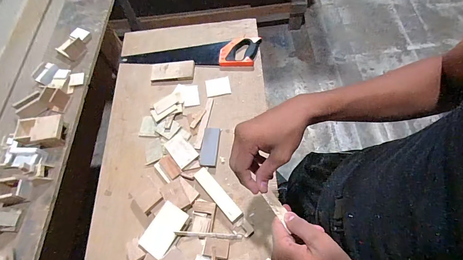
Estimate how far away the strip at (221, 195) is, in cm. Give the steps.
Edge pixels: (198, 170), (238, 219)
Actual size ≈ 17.2 cm
Size in pixels = √((238 - 198)² + (219 - 170)²) = 63 px
Focal length ≈ 260 px
Depth = focal length × actual size / size in pixels = 260 × 17.2 / 63 = 71.0 cm
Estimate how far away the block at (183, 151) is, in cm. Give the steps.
Edge pixels: (171, 138), (190, 162)
Actual size ≈ 9.3 cm
Size in pixels = √((190 - 171)² + (162 - 138)²) = 31 px
Depth = focal length × actual size / size in pixels = 260 × 9.3 / 31 = 78.0 cm
